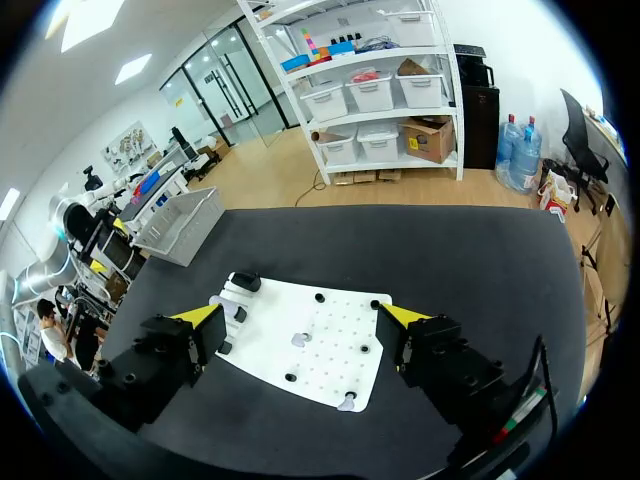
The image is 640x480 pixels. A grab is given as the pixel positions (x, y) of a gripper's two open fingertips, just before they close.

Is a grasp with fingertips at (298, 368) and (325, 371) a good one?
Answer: No

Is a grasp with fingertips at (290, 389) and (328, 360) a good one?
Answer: No

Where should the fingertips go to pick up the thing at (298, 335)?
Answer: [[287, 356], [324, 329]]

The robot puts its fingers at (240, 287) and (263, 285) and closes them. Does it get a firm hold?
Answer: No

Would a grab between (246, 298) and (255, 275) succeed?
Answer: Yes

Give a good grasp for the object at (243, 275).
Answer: [[233, 289], [271, 279]]

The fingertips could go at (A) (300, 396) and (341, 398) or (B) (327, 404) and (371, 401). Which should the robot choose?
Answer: B

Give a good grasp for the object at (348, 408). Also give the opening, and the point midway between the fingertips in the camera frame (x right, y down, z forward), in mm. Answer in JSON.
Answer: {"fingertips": [[334, 398], [366, 402]], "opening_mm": 37, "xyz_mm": [48, 188, 178]}

